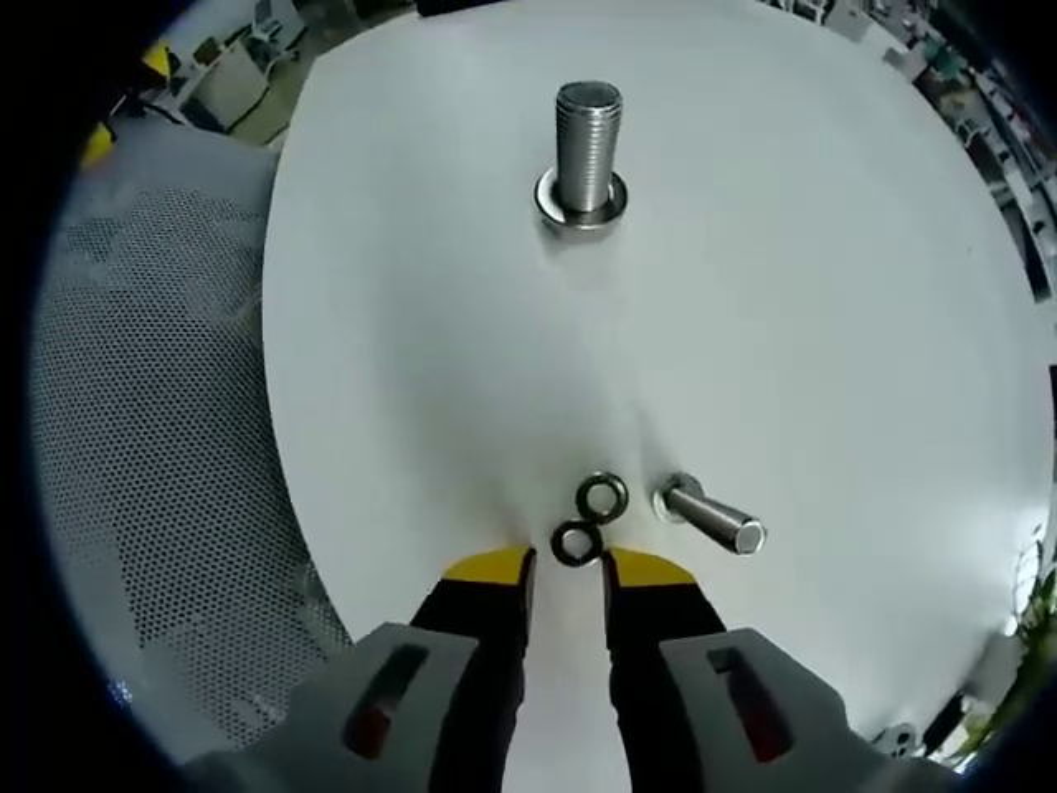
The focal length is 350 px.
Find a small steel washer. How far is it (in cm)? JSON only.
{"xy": [606, 479], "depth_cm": 12.1}
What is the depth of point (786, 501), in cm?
11.9
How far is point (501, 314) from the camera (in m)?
0.13
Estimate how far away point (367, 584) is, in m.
0.12
